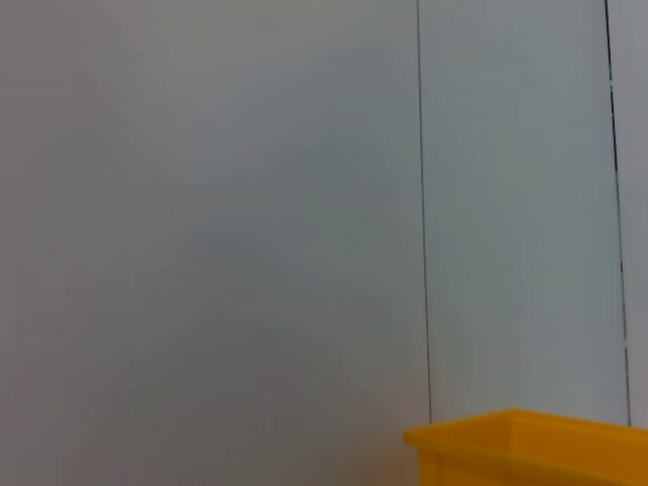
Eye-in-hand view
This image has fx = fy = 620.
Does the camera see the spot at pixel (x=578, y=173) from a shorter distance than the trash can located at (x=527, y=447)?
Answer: no
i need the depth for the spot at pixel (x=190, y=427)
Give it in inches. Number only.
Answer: 17.3
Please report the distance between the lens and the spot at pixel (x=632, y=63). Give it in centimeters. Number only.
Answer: 86.1
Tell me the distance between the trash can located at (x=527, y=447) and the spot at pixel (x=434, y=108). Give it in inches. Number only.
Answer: 13.2
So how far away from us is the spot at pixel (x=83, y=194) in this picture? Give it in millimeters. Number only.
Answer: 401
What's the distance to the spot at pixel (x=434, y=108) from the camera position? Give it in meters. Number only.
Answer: 0.630
